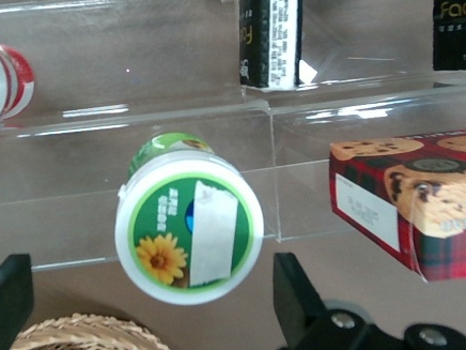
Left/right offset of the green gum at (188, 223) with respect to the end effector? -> From here, 13 millimetres to the right.
